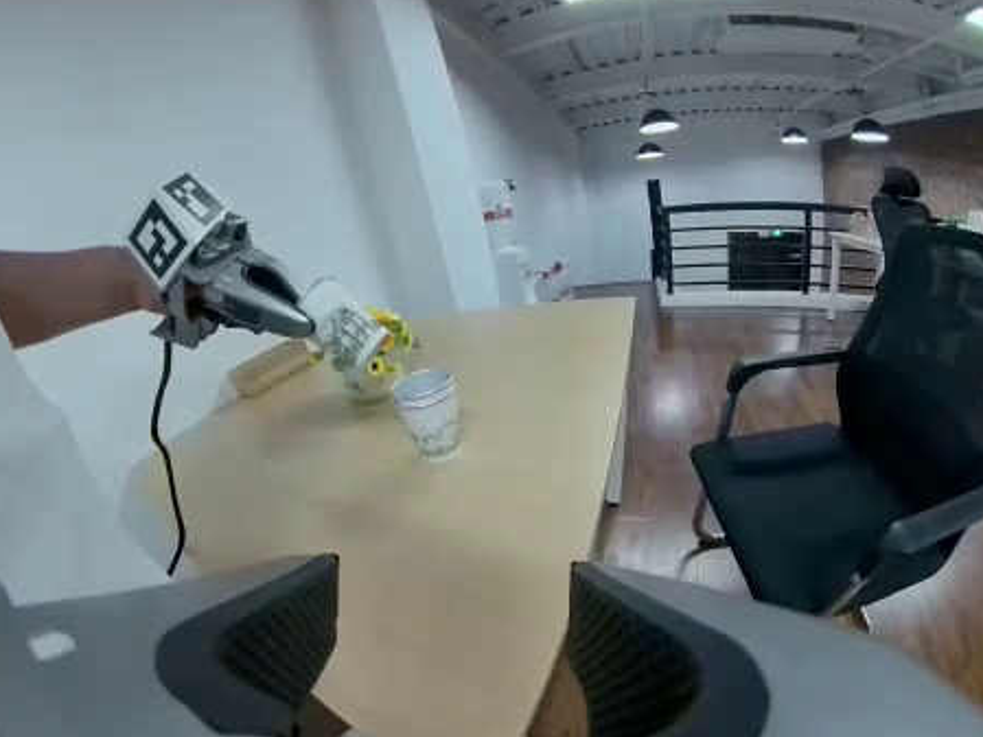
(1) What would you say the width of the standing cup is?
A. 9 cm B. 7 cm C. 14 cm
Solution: B
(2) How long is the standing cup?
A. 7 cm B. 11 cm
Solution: B
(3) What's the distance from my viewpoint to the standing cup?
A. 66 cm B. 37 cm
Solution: B
